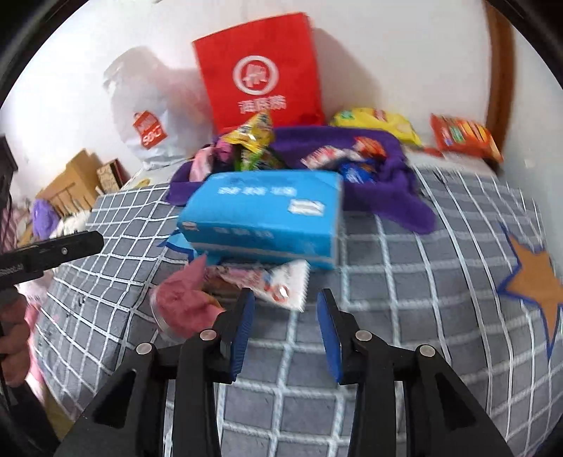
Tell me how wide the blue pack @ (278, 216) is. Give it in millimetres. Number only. 89
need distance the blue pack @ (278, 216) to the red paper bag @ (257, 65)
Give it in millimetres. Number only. 329
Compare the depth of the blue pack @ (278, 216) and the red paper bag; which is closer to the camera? blue pack
